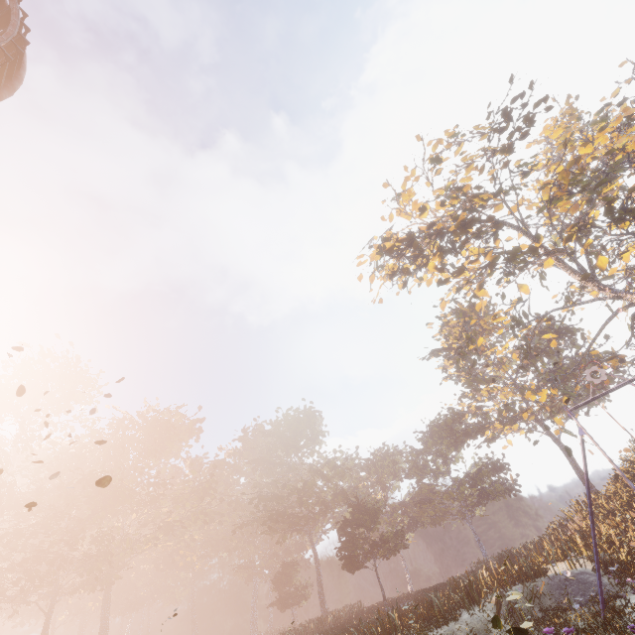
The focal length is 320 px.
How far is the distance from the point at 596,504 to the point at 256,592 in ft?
189

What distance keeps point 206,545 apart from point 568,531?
5729cm

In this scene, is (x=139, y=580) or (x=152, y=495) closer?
(x=152, y=495)

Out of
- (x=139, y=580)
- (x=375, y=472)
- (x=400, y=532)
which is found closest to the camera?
(x=400, y=532)

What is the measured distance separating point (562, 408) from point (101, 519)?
61.9m

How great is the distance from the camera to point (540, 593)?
1459cm

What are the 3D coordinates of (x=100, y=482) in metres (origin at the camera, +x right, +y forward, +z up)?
(-5.42, 7.94, -4.13)

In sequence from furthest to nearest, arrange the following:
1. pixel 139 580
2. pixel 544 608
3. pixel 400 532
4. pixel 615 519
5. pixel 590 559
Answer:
pixel 139 580, pixel 400 532, pixel 615 519, pixel 590 559, pixel 544 608

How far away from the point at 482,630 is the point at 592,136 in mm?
32213

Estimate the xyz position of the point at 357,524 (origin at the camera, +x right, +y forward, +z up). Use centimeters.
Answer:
(385, 3042, -1982)

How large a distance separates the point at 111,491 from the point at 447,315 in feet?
173

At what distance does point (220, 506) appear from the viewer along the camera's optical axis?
64.9 m

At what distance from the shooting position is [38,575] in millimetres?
32156

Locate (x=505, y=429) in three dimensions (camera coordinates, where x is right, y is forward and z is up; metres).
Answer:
(25.43, 42.94, -15.10)

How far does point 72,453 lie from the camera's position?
42.8 m

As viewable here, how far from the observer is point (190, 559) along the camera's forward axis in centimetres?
5781

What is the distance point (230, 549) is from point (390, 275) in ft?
211

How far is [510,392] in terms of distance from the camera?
4231cm

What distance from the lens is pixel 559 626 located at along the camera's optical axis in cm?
1116

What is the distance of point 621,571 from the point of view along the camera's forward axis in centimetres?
1409

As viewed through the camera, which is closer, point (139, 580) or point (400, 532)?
point (400, 532)

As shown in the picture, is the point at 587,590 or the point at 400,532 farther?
the point at 400,532

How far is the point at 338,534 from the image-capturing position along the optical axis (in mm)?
32438
